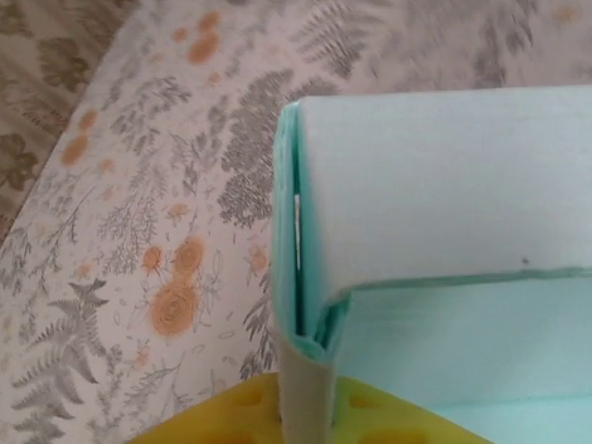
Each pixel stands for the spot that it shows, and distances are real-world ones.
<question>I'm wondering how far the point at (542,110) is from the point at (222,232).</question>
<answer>335 mm.</answer>
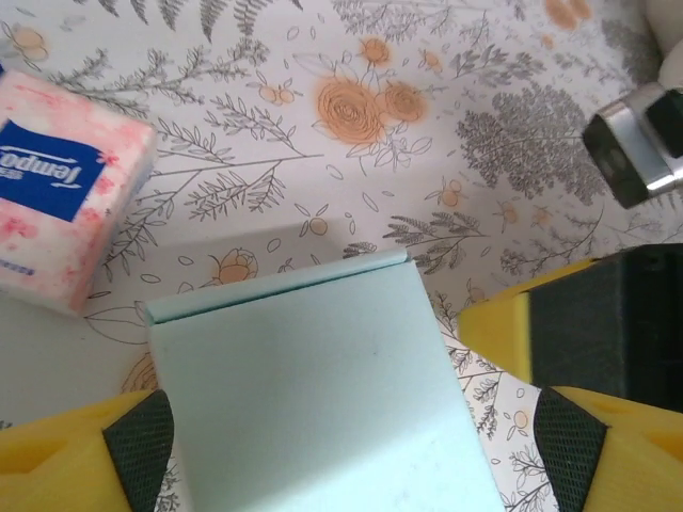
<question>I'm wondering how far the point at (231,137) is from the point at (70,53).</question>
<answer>76 mm.</answer>
